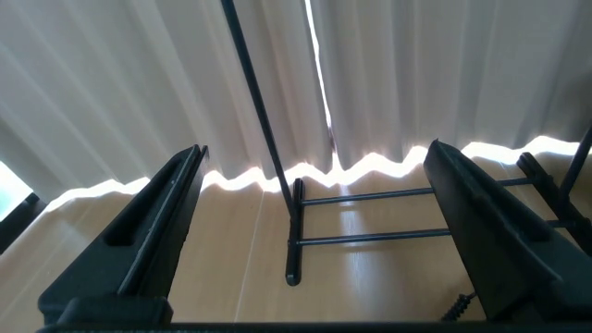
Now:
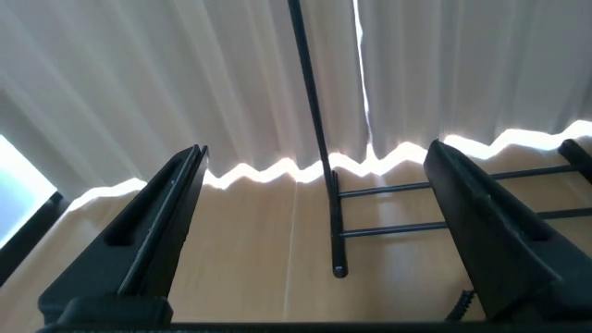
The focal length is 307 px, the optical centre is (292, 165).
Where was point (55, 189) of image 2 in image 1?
[31, 190]
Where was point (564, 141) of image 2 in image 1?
[522, 154]
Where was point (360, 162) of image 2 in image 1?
[326, 172]
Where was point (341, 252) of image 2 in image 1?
[296, 261]
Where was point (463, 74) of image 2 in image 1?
[423, 87]
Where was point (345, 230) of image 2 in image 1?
[303, 238]
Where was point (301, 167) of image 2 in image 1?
[268, 177]
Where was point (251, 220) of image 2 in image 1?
[216, 226]
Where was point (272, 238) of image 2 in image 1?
[234, 244]
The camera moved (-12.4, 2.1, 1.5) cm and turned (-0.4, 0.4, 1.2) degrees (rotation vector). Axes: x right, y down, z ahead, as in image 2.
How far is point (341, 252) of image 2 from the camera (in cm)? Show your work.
Match in image 1: (296, 261)
Lens distortion: small
Corrected for the turn = (296, 261) rotated by (0.4, -0.4, -1.2) degrees = (296, 259)
Shift in x = 296 - 341 = -45 px
Pixels from centre = 296 - 292 = 4 px
Depth = (focal length * move right - pixels from centre * move ahead) / shift = (307 * (-12.4) - 4 * 1.5) / (-45) = (-3806.8 - 6) / (-45) = -3812.8 / (-45) = 84.7 cm
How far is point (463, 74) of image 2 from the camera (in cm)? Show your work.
Match in image 1: (423, 87)
Lens distortion: small
Corrected for the turn = (423, 87) rotated by (0.4, -0.4, -1.2) degrees = (419, 82)
Shift in x = 419 - 463 = -44 px
Pixels from centre = 419 - 292 = 127 px
Depth = (focal length * move right - pixels from centre * move ahead) / shift = (307 * (-12.4) - 127 * 1.5) / (-44) = (-3806.8 - 190.5) / (-44) = -3997.3 / (-44) = 90.8 cm
